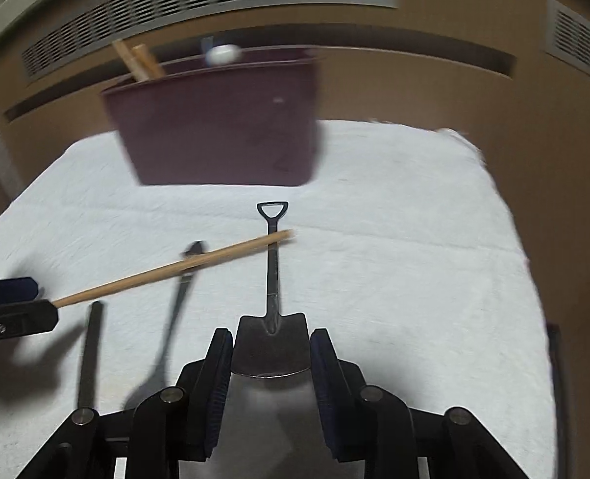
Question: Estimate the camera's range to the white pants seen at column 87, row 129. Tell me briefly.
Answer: The camera can't see the white pants from here.

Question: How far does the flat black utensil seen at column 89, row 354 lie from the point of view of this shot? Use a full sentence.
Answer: The flat black utensil seen at column 89, row 354 sits about 5.6 in away.

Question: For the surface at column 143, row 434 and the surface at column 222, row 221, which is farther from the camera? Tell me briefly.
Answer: Farther: the surface at column 222, row 221

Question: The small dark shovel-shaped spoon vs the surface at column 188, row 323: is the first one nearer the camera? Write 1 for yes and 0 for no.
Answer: 0

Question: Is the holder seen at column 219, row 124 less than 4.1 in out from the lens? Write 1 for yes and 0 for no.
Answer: 0

